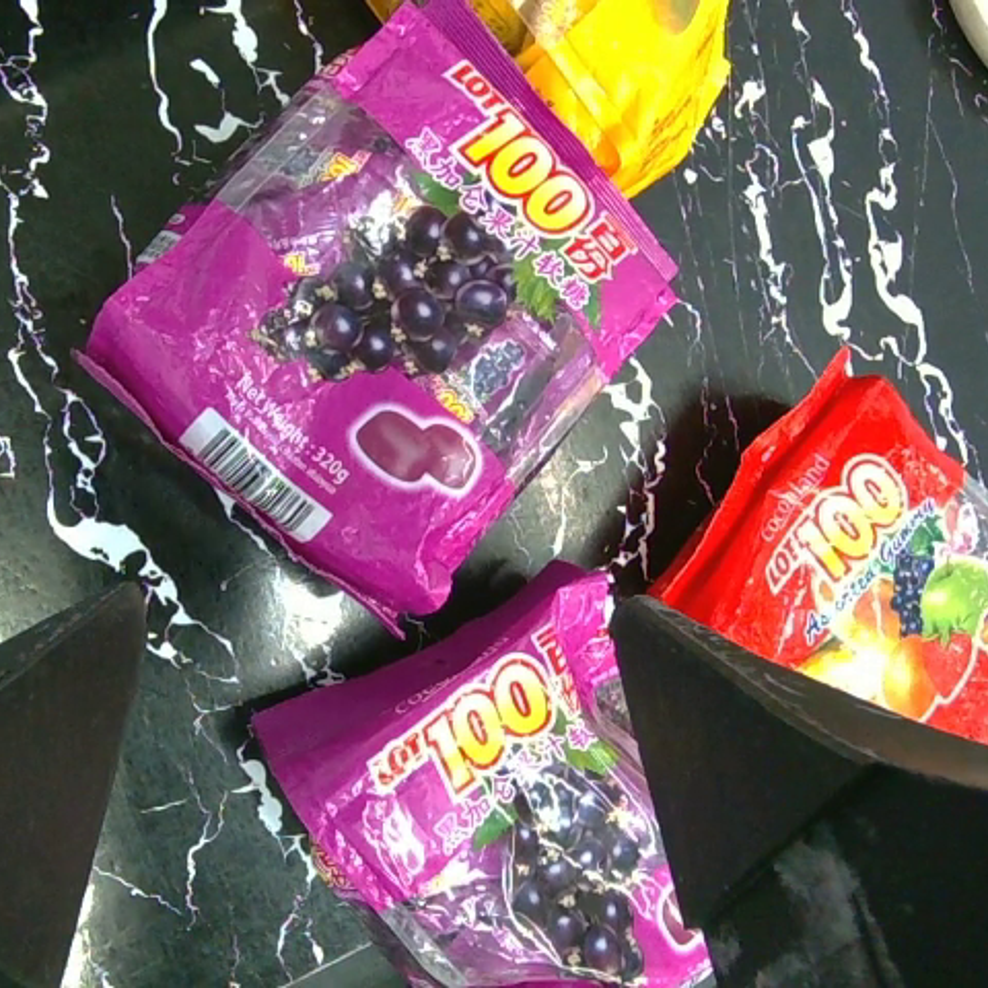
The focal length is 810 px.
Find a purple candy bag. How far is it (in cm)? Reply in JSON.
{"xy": [412, 287], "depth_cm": 23.7}
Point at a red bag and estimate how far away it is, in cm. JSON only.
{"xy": [855, 560], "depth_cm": 31.4}
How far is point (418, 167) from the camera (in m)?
0.237
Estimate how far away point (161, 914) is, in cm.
27.6
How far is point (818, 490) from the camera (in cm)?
31.4
